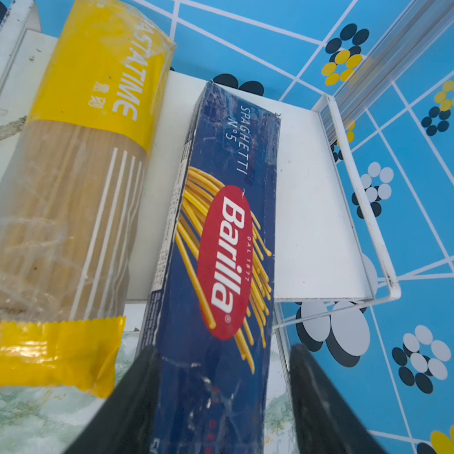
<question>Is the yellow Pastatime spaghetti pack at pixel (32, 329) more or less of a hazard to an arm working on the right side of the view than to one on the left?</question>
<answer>Less</answer>
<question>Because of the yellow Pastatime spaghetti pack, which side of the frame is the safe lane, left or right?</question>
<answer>Right</answer>
